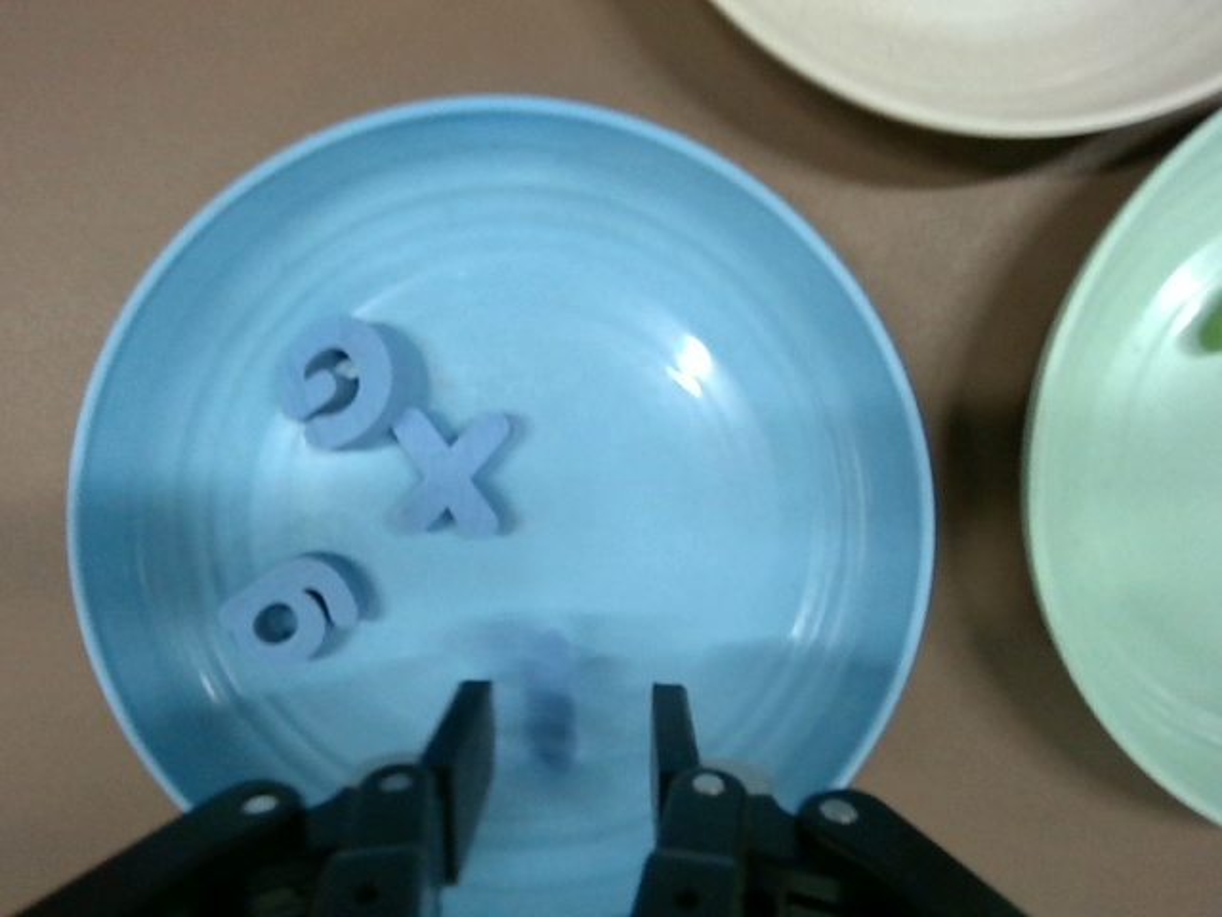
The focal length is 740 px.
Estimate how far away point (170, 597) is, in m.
0.18
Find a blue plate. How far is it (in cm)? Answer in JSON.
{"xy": [724, 287], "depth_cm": 18.1}
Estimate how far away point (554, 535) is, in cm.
19.1
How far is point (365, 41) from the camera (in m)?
0.18
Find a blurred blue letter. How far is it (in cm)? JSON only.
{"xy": [554, 698], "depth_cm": 19.5}
